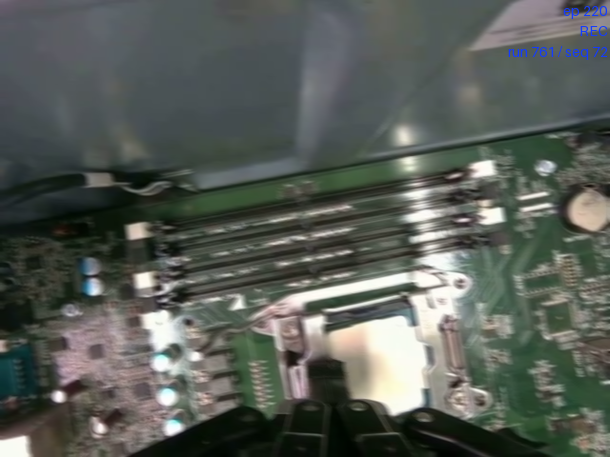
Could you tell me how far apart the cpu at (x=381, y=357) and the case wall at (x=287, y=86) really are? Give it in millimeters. ~127 millimetres
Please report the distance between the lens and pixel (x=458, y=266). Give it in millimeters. ~177 millimetres
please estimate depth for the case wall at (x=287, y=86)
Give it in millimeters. ~82 millimetres
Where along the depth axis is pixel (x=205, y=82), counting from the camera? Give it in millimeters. ~75 millimetres
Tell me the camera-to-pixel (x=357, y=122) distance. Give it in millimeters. ~115 millimetres
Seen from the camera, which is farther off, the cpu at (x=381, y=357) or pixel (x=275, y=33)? The cpu at (x=381, y=357)
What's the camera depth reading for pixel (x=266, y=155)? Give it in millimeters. ~145 millimetres
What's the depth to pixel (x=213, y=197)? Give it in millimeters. ~171 millimetres
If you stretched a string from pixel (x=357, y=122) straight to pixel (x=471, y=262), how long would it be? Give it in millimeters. ~100 millimetres
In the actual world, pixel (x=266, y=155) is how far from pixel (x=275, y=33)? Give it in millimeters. ~84 millimetres
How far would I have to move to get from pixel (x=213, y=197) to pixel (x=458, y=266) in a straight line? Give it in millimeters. ~118 millimetres
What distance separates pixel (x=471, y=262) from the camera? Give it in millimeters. ~177 millimetres
